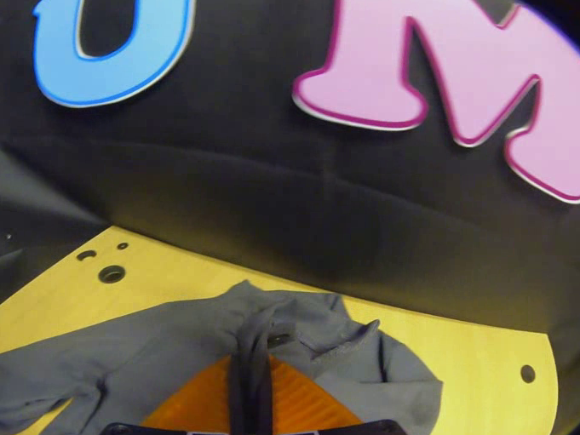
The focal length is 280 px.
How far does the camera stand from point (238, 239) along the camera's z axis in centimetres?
42.4

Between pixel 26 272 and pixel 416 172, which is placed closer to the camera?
pixel 416 172

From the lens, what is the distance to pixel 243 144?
293mm

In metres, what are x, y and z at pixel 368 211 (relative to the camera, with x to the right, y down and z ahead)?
(0.096, -0.009, 0.324)

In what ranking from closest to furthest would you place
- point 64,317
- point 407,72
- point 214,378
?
point 214,378, point 407,72, point 64,317

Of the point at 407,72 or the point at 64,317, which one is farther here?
the point at 64,317

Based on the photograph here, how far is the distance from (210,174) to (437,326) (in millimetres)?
476

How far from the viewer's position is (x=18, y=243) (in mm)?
437

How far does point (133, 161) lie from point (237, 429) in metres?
0.386

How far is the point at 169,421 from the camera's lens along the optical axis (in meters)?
0.061

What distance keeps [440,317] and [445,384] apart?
0.522ft

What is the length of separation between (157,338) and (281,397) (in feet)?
1.002

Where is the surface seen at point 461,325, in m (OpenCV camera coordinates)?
(0.344, 0.220, 0.418)

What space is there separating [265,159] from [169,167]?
0.134m

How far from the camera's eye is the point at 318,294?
0.443 metres

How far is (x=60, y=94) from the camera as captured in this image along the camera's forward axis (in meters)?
0.251

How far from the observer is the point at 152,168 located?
0.343 meters

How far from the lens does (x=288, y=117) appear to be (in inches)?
10.28

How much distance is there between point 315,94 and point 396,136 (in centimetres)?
9.1

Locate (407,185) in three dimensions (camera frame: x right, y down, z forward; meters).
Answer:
(0.132, -0.043, 0.286)

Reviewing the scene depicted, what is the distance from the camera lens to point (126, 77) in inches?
9.33

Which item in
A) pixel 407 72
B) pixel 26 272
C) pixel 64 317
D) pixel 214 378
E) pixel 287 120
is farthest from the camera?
pixel 26 272
